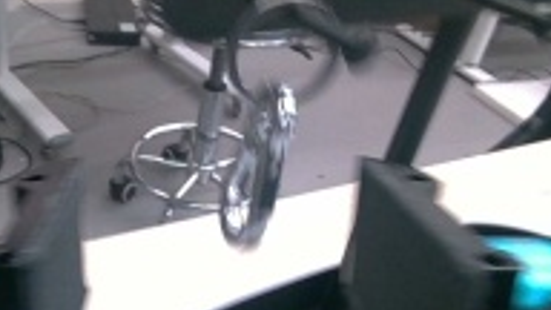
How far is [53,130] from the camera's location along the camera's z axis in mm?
1456

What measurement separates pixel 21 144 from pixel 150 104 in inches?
17.16

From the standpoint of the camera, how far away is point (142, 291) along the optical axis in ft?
1.061

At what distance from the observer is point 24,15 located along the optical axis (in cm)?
218.5

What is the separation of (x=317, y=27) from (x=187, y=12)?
3.3cm

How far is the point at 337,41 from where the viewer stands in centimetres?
14.5

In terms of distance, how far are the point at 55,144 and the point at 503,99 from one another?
168.2 cm

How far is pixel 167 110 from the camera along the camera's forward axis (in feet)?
5.932

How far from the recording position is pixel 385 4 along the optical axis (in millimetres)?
195

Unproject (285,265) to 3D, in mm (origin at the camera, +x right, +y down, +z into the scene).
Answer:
(5, 65, 367)

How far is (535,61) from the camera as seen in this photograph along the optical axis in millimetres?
2849

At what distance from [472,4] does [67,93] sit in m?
1.716

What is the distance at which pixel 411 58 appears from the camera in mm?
2620

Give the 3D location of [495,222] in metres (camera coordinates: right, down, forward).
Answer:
(0.142, 0.046, 0.443)

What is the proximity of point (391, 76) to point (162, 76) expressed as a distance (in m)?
0.898

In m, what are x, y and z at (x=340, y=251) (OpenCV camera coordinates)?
(0.038, 0.059, 0.391)

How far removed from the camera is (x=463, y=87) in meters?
2.524
